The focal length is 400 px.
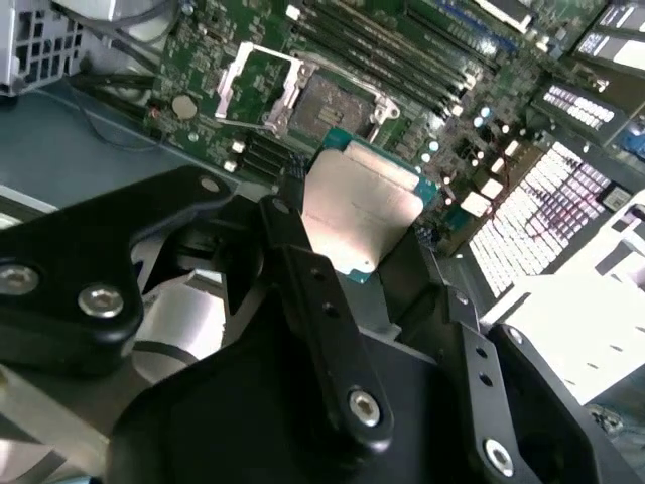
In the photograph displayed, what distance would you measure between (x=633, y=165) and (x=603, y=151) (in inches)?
1.02

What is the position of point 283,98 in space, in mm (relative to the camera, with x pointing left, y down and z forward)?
(30, -116, 327)

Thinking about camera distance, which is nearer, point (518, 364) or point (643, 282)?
point (518, 364)

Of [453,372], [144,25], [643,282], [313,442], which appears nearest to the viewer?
[313,442]

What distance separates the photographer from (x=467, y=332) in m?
0.098

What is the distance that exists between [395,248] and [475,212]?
234 mm

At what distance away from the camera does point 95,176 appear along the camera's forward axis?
277mm

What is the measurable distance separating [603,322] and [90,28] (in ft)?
2.062

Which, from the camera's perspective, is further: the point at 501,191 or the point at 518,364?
the point at 501,191

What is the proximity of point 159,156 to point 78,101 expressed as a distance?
8.3cm

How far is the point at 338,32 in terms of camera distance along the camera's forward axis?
0.306m

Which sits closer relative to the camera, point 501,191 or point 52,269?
point 52,269

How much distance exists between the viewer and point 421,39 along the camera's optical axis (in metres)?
0.309

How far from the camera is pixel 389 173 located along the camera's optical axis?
0.452 ft

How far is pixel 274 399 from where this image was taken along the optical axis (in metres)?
0.065

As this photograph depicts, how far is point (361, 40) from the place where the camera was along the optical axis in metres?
0.309

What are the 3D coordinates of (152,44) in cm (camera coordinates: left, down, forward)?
(13.9, -16.2, 32.9)

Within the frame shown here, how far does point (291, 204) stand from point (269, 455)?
0.072 metres

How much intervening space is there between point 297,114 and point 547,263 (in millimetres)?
223

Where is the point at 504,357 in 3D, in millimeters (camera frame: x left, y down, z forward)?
(-49, 31, 105)

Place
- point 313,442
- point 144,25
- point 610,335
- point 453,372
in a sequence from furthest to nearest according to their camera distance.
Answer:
1. point 610,335
2. point 144,25
3. point 453,372
4. point 313,442

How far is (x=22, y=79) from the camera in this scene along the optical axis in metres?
0.270

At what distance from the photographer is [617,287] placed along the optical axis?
465 millimetres
